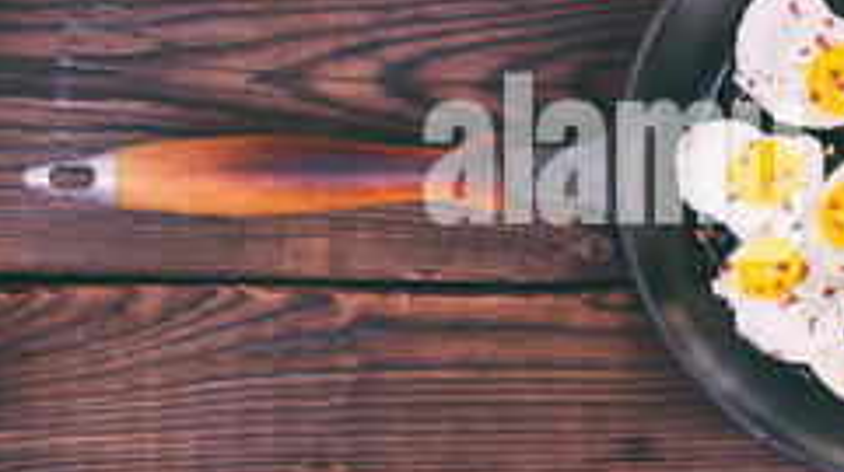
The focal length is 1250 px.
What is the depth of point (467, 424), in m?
0.498
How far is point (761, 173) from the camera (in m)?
0.488
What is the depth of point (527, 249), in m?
0.493
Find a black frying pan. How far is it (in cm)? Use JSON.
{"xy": [698, 61], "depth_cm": 49.6}
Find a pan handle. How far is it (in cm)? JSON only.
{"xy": [250, 176], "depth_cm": 43.6}
